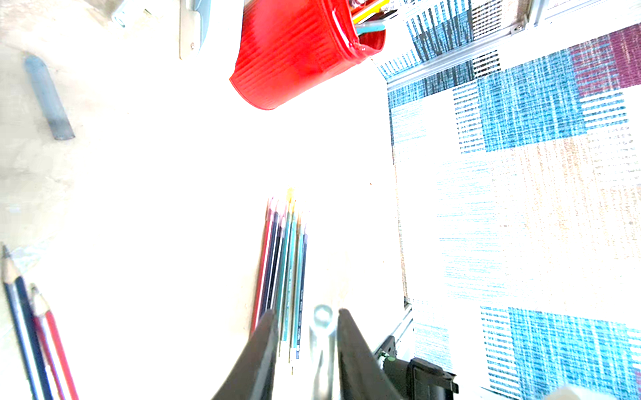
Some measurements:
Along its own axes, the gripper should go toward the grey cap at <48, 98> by 6.4 inches left and 3.0 inches up.
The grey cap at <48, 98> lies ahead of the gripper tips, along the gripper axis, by 3.4 inches.
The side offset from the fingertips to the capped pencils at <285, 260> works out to 1.3 inches left.
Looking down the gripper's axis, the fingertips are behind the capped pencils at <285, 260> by 6.1 inches.
